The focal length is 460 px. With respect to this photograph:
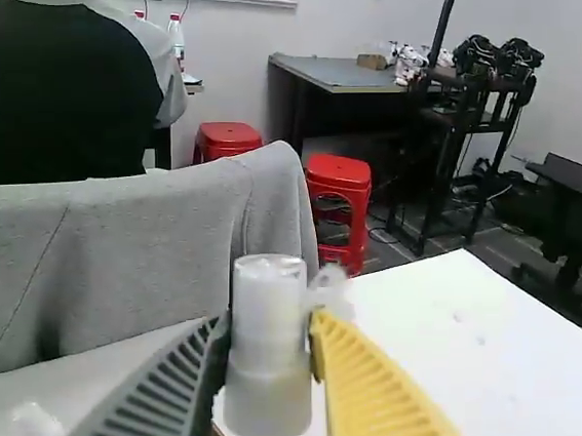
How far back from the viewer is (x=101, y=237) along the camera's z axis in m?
0.49

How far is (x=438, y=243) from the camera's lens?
2.30m

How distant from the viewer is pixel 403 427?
8.2 centimetres

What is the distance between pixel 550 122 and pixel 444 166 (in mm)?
930

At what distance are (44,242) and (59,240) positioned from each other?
1.3 cm

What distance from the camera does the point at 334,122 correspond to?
2.60 m

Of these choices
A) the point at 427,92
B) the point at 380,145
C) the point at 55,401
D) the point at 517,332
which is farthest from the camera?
the point at 380,145

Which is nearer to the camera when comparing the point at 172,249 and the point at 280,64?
the point at 172,249

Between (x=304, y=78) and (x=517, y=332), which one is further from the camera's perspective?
(x=304, y=78)

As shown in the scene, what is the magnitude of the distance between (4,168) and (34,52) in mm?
145

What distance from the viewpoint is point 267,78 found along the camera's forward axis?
2.54 metres

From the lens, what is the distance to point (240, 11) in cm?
230.9

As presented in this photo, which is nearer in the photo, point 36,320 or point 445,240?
point 36,320

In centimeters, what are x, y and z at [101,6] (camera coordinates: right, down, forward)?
(-24.4, -27.2, 59.9)

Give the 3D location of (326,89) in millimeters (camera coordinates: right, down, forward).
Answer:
(165, -590, 2143)

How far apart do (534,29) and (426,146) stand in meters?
0.93

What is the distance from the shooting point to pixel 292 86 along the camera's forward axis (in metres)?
2.63

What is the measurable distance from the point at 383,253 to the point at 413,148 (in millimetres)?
635

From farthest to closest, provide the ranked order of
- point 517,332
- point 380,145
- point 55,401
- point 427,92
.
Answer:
1. point 380,145
2. point 427,92
3. point 517,332
4. point 55,401

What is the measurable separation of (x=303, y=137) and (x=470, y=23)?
1.31 metres

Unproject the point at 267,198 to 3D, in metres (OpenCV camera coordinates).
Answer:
(-0.030, -0.025, 0.593)

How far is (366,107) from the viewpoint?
104.43 inches

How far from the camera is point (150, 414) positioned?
8.5 centimetres
